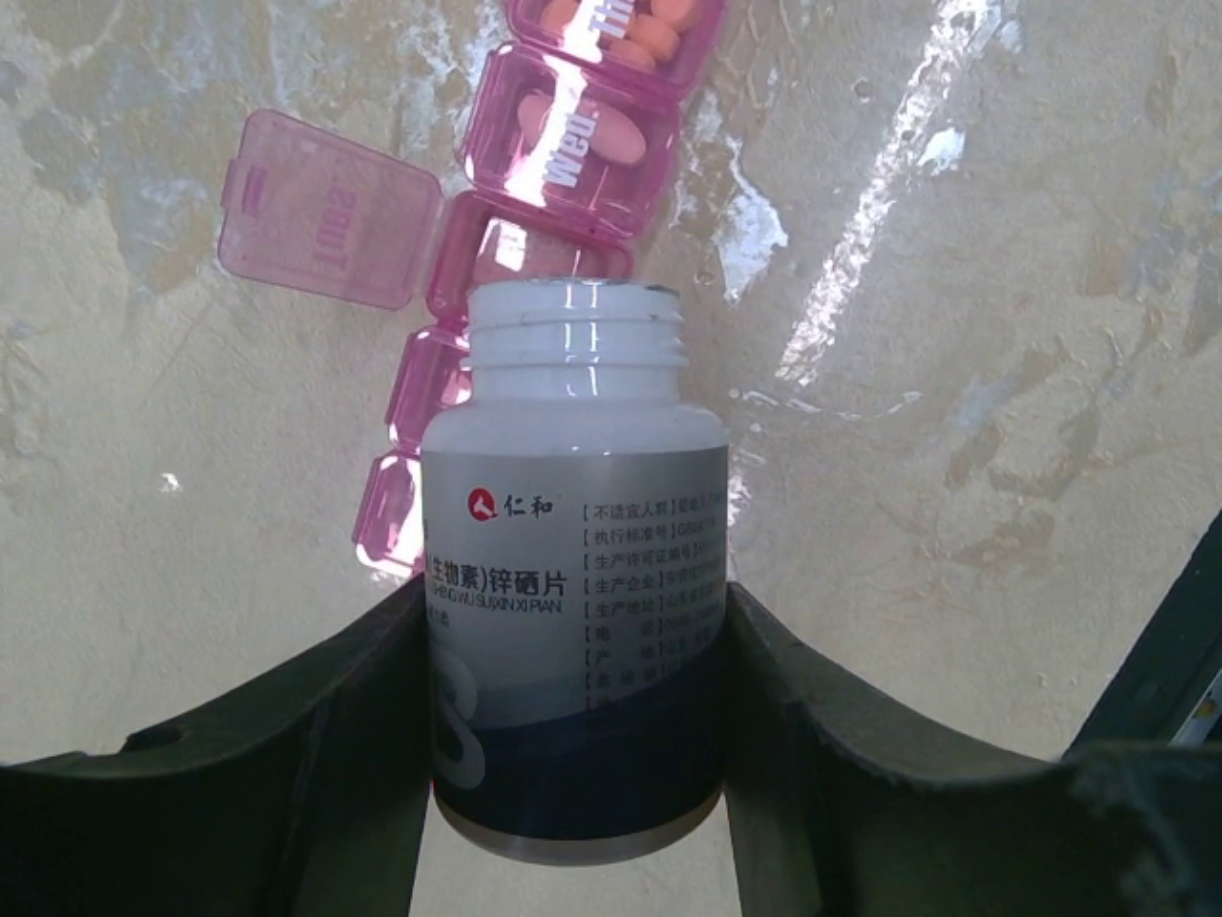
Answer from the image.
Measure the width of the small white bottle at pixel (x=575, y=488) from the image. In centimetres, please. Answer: about 4.7 cm
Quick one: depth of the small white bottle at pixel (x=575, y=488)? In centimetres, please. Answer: about 10.3 cm
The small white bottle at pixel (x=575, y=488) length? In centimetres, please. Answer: about 8.6 cm
